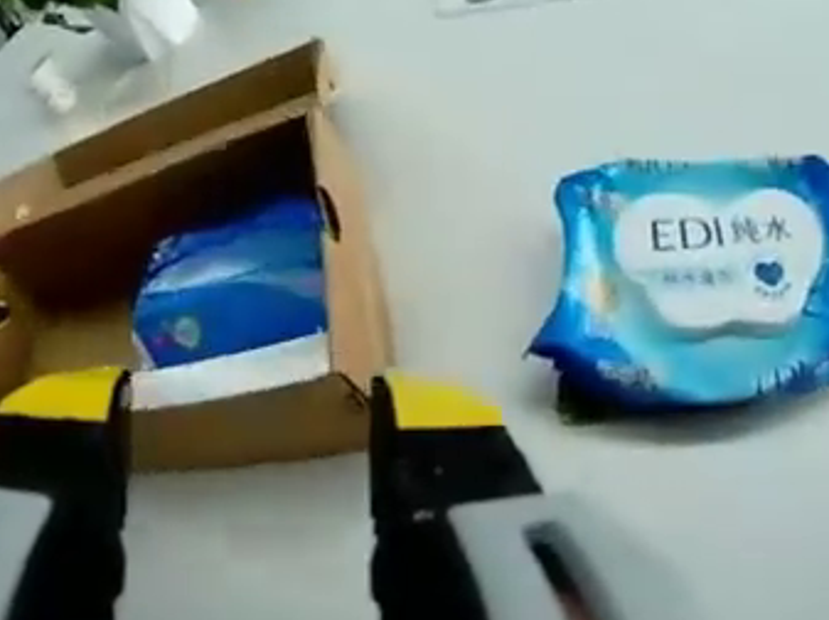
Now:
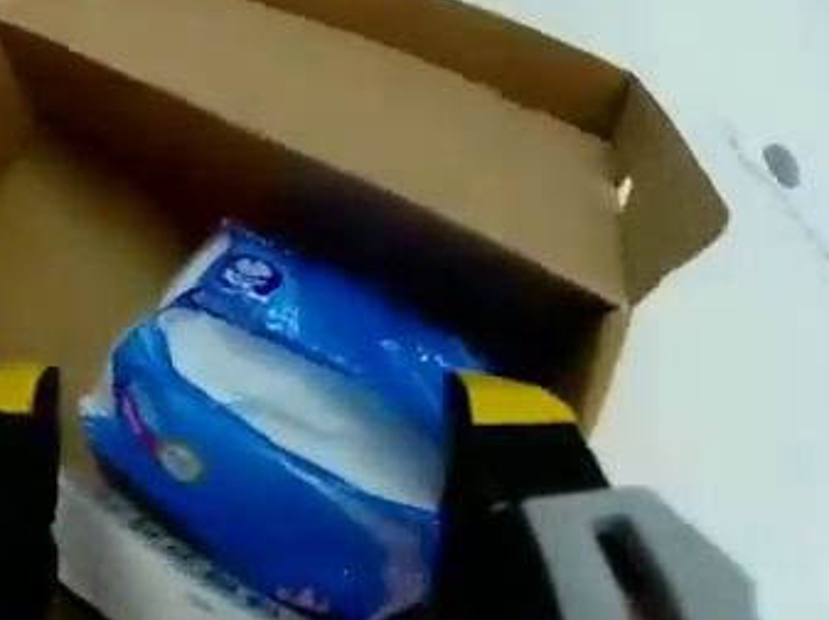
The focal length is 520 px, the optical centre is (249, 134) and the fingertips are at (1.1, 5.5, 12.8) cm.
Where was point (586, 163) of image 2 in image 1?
[307, 98]
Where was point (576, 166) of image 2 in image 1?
[299, 102]
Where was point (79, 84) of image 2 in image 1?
[45, 244]
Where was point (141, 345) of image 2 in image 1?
[141, 305]
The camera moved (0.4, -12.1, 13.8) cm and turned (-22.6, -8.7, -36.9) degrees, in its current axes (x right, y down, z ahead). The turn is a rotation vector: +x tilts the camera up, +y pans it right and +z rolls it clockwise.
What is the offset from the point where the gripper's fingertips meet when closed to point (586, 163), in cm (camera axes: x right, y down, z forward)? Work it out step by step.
In image 1: (307, 98)
Lens distortion: large, but it has little effect on this depth
Corrected for the turn = (307, 98) rotated by (22.6, 8.7, 36.9) degrees = (475, -38)
Disparity in y = -38 − 163 = -201 px
Pixels from centre = -38 − 134 = -172 px
Depth = (focal length × move down − pixels from centre × move ahead) ÷ disparity = (520 × (-12.1) − (-172) × 13.8) ÷ (-201) = (-6292 − (-2373.6)) ÷ (-201) = -3918.4 ÷ (-201) = 19.5 cm
Right of the camera ≈ 14.9 cm
Down from the camera ≈ 1.3 cm
From the fingertips = (right, down, depth) − fingertips = (14.9, 1.3, 19.5) − (1.1, 5.5, 12.8) = (13.8, -4.2, 6.7) cm
Would closing now pinch that exact spot? no
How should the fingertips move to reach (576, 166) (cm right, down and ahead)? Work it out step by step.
In image 1: (299, 102)
Lens distortion: large, but it has little effect on this depth
Corrected for the turn = (299, 102) rotated by (22.6, 8.7, 36.9) degrees = (465, -39)
Disparity in y = -39 − 166 = -205 px
Pixels from centre = -39 − 134 = -173 px
Depth = (focal length × move down − pixels from centre × move ahead) ÷ disparity = (520 × (-12.1) − (-173) × 13.8) ÷ (-205) = (-6292 − (-2387.4)) ÷ (-205) = -3904.6 ÷ (-205) = 19.0 cm
Right of the camera ≈ 14.0 cm
Down from the camera ≈ 1.3 cm
From the fingertips = (right, down, depth) − fingertips = (14.0, 1.3, 19.0) − (1.1, 5.5, 12.8) = (12.9, -4.2, 6.2) cm
Would closing now pinch that exact spot? no
